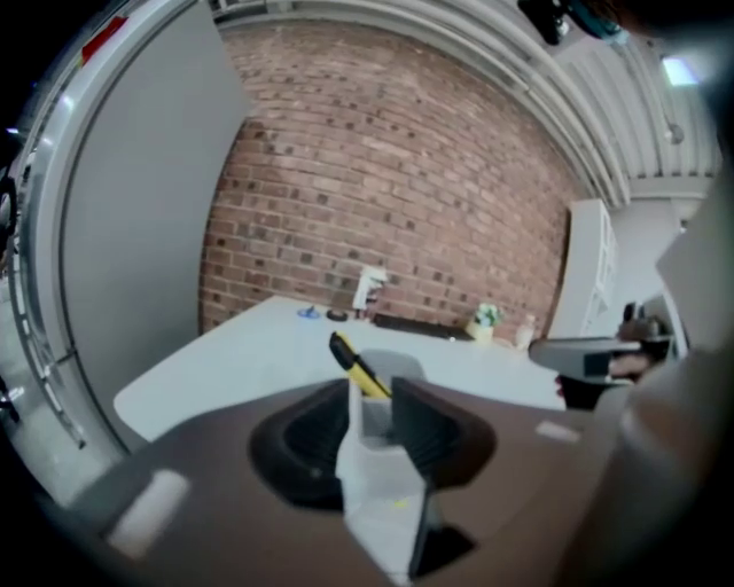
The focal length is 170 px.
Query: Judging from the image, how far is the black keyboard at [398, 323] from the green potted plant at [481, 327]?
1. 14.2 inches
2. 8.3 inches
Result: 1.
